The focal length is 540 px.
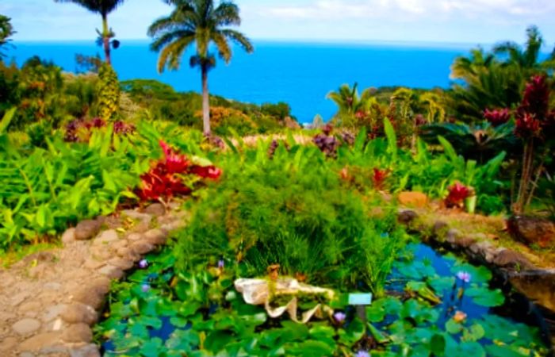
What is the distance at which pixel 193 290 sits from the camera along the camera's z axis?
3648 mm

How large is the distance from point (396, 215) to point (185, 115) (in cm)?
2276

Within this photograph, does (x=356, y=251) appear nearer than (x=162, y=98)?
Yes

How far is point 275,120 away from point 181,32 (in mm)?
9054

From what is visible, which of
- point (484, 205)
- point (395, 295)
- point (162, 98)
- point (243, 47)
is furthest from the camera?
point (162, 98)

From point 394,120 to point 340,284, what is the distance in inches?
218

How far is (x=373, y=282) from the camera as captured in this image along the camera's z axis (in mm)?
3828

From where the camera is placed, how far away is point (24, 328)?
3205mm

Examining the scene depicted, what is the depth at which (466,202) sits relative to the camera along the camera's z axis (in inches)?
209

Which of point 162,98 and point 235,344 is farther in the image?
point 162,98

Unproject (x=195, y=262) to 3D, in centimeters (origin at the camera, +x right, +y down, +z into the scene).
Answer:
(-60, 62, 399)

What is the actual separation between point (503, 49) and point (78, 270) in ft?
66.4

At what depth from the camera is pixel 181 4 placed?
2388 centimetres

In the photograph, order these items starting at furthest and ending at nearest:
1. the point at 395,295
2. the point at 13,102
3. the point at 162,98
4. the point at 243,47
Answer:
the point at 162,98 → the point at 243,47 → the point at 13,102 → the point at 395,295

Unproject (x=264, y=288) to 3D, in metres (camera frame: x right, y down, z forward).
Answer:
(-0.08, 0.71, 3.50)

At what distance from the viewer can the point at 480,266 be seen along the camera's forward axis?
431 cm

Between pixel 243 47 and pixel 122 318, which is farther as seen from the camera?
pixel 243 47

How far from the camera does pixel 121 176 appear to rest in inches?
205

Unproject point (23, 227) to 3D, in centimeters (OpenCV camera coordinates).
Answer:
(-205, 39, 440)

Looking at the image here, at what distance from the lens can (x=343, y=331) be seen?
3.28 m

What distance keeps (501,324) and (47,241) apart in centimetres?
345

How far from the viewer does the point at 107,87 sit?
587 inches

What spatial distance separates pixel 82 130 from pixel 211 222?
3781mm
